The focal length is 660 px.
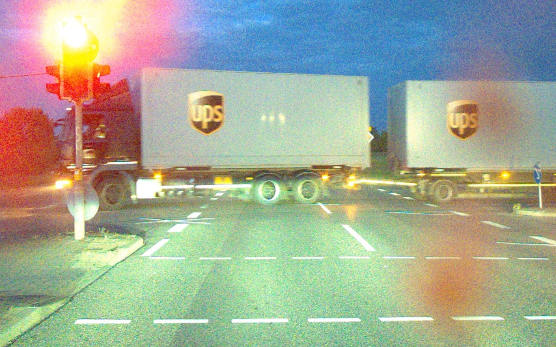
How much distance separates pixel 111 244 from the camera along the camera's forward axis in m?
10.4

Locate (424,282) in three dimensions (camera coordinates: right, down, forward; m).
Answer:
(1.75, 1.25, 7.89)

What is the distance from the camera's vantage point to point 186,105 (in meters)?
19.5

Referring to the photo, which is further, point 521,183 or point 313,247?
point 521,183

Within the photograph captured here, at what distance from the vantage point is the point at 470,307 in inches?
264

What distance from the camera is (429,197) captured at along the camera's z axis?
933 inches

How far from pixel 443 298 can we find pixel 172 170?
1415cm

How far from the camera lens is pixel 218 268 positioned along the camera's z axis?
29.2ft

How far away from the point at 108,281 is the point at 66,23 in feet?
14.3

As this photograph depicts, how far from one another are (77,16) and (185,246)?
3999mm

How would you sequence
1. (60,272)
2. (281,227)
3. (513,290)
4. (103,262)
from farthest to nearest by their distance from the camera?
(281,227), (103,262), (60,272), (513,290)

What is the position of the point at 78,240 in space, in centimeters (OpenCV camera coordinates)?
(-322, 103, 1065)

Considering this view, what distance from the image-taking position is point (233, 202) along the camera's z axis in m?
21.4

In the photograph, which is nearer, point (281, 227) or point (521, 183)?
point (281, 227)

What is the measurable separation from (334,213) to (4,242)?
27.7 feet

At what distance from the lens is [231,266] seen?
908cm

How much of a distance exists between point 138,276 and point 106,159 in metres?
11.0

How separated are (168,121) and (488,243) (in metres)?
10.8

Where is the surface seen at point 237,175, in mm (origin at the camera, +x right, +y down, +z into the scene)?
(-1252, 69, 20150)

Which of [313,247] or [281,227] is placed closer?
[313,247]

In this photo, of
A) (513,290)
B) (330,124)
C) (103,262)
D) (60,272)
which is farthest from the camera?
(330,124)

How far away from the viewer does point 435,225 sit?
48.1ft

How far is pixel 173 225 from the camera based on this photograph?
14.4 metres
